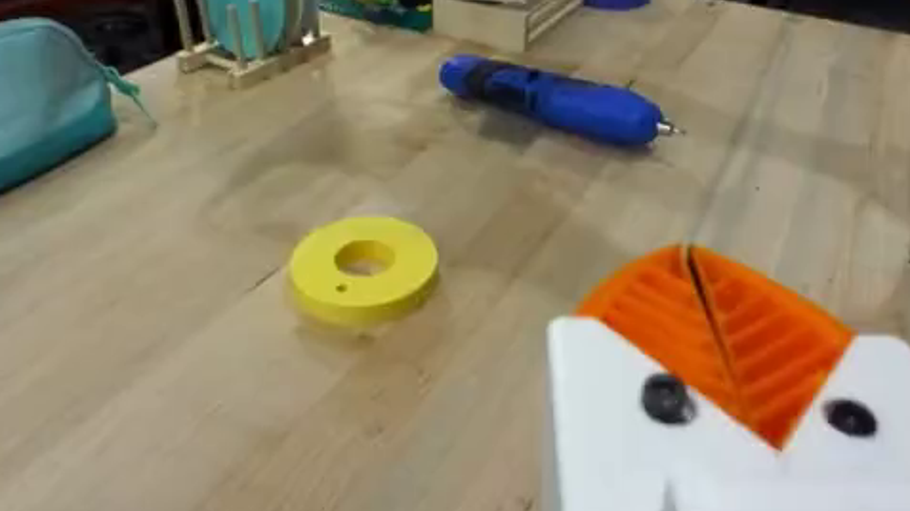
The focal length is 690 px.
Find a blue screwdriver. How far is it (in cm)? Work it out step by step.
Position in the image: (601, 111)
Opposite edges: (440, 78), (680, 129)
Apparent span = sqrt((680 - 440)**2 + (129 - 78)**2) = 245 px
Physical span ~ 22.0 cm
Distance from the camera = focal length * physical span / apparent span = 690 * 22.0 / 245 = 62.0 cm
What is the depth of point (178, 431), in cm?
33.6
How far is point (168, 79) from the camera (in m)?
0.650
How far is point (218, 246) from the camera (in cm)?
45.2
